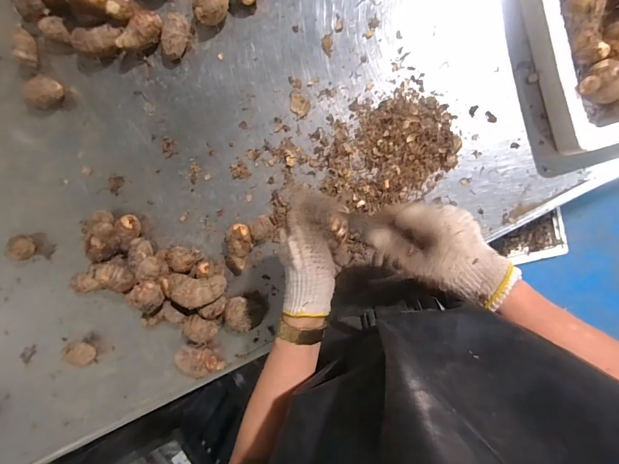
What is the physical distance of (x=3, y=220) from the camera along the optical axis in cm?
61.6

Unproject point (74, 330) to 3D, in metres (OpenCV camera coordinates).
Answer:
(-0.444, 0.187, 0.637)

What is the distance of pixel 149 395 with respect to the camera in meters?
0.63

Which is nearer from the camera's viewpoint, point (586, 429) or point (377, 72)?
point (586, 429)

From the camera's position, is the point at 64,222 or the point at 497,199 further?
the point at 64,222

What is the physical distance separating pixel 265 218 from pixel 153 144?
232 mm

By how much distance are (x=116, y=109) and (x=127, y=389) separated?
1.655 feet

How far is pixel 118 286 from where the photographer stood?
0.54 m

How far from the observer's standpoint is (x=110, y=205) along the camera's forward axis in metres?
0.58

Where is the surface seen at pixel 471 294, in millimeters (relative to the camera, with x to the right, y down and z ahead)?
(158, 61, 327)

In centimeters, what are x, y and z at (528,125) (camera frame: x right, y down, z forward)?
(31.9, -15.5, 49.1)

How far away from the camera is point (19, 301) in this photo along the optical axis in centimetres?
64.3

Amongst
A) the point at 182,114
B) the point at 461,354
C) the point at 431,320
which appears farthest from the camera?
the point at 182,114

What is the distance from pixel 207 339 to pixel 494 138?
552mm

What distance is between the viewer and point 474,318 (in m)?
0.29

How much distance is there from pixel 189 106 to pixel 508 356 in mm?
543

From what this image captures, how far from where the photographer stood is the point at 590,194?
1.17 meters

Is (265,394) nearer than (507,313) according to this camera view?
No

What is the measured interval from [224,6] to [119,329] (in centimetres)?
57.4

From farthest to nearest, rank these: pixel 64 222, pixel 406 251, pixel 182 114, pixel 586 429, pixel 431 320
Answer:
pixel 64 222 → pixel 182 114 → pixel 406 251 → pixel 431 320 → pixel 586 429

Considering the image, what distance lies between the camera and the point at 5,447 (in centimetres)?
69.6

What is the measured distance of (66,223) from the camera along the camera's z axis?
1.986ft

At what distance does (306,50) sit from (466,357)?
1.539ft
